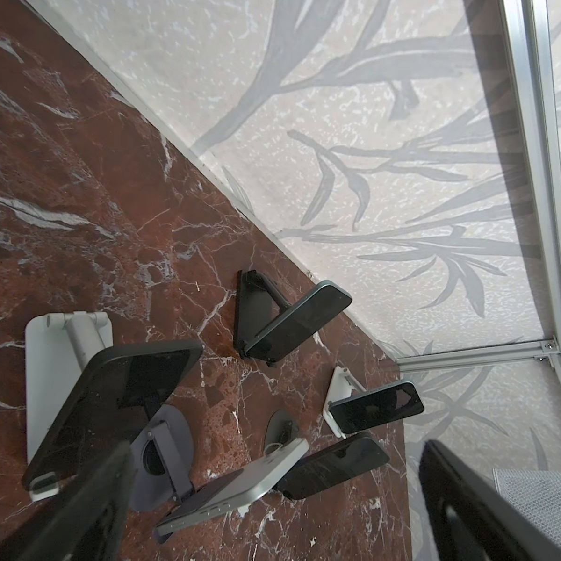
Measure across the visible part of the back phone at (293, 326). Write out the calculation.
True size ≈ 14.7 cm
Endpoints: (254, 358), (341, 288)
Apparent size = sqrt((341 - 254)^2 + (358 - 288)^2) = 112 px
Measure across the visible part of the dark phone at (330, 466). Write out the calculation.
True size ≈ 14.9 cm
Endpoints: (276, 490), (379, 445)
Apparent size = sqrt((379 - 276)^2 + (490 - 445)^2) = 112 px
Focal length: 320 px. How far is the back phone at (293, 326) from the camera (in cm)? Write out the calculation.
Distance from the camera = focal length * true size / apparent size = 320 * 14.7 / 112 = 42.0 cm
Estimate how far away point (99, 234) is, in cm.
32.2
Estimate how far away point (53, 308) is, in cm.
27.4
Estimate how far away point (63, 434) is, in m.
0.19
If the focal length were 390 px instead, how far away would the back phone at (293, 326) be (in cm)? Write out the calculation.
Distance from the camera = focal length * true size / apparent size = 390 * 14.7 / 112 = 51.2 cm
